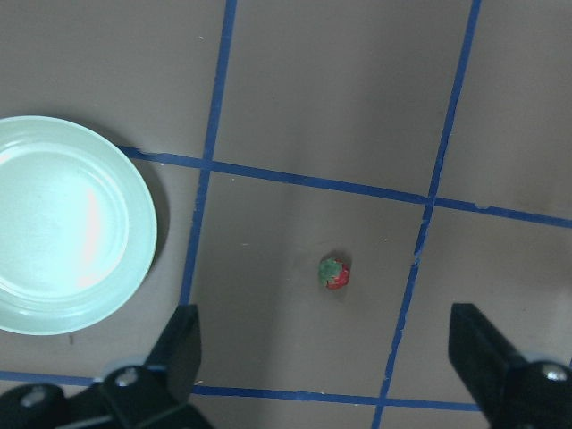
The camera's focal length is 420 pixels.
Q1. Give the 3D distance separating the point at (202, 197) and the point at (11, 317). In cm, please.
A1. 19.3 cm

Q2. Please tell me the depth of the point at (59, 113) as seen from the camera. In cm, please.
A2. 32.6 cm

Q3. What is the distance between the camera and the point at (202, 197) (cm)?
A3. 36.3 cm

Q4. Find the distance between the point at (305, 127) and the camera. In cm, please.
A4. 36.2 cm

